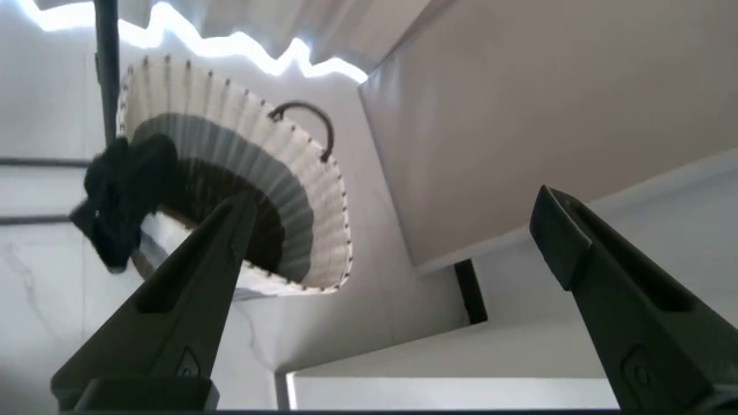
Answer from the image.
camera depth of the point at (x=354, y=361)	0.91 metres
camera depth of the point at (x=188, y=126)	0.82 metres
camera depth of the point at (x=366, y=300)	1.20 metres
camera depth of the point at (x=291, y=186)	0.89 metres
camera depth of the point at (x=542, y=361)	0.49 metres
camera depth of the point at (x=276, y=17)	1.19 metres
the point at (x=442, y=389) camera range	0.49 metres
